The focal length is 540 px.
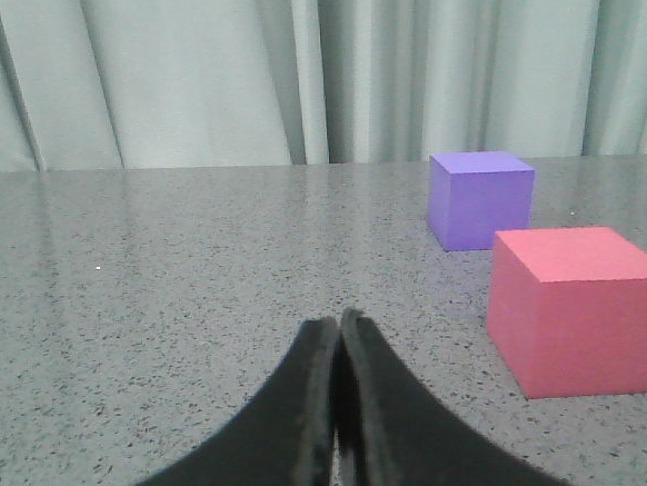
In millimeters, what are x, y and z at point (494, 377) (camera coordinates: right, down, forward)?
(81, 64, 260)

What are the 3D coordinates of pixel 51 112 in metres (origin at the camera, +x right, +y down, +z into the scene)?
(-0.303, -0.145, 0.616)

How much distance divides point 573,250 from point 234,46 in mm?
461

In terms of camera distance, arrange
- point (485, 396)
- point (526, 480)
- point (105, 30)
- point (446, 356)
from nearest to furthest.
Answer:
point (526, 480) < point (485, 396) < point (446, 356) < point (105, 30)

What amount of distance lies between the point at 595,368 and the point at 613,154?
19.70 inches

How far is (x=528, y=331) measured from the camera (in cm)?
24.0

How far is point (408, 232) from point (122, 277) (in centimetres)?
21.5

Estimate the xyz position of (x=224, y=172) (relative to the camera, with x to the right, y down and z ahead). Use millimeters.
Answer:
(-113, -80, 622)

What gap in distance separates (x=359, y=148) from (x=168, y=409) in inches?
18.14

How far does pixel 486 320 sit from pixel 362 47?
0.401 meters

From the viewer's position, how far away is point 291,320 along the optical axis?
31.5cm

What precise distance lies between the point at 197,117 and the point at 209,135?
0.024 meters

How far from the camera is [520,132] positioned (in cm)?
66.2

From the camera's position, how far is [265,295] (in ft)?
1.131

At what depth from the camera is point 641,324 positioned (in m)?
0.233

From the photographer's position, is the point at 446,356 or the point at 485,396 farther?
the point at 446,356

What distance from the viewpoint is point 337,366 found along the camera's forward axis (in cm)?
10.9

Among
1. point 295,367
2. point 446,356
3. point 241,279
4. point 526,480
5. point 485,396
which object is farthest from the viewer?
point 241,279

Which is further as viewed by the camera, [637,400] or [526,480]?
[637,400]

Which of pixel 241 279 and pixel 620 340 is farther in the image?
pixel 241 279

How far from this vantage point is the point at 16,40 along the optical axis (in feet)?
1.904

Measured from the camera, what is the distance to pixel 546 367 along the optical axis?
0.790 feet

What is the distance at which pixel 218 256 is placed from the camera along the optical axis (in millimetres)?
404
